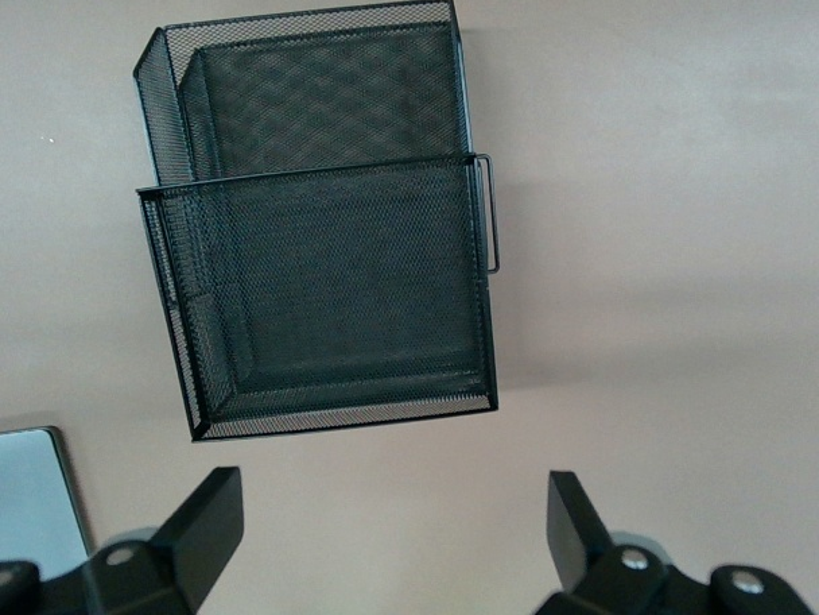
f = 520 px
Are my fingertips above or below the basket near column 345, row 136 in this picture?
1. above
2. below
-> 2
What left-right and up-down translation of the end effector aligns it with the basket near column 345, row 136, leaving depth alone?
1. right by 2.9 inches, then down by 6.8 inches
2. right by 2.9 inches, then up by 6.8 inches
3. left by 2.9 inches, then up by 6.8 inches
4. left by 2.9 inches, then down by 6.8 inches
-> 3
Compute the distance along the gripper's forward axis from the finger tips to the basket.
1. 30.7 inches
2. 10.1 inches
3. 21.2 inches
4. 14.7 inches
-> 4
